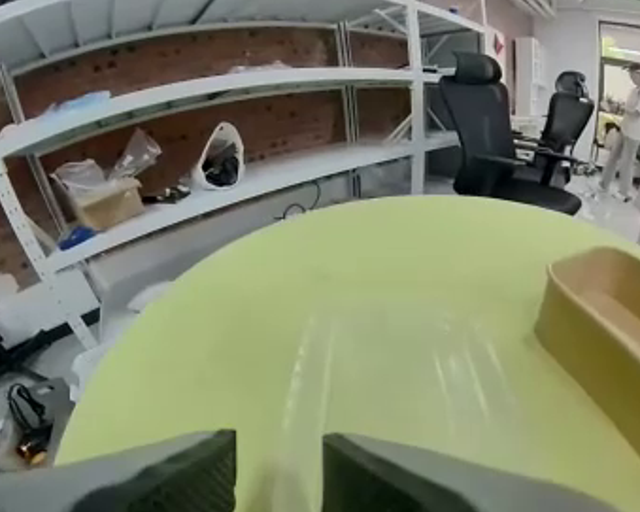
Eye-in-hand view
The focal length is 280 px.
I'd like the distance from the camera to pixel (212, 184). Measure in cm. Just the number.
115.3

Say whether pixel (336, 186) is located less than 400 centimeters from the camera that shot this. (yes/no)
yes

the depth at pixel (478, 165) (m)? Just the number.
1.323

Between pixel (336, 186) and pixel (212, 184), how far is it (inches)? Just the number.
52.0

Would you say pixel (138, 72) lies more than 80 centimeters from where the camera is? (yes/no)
yes

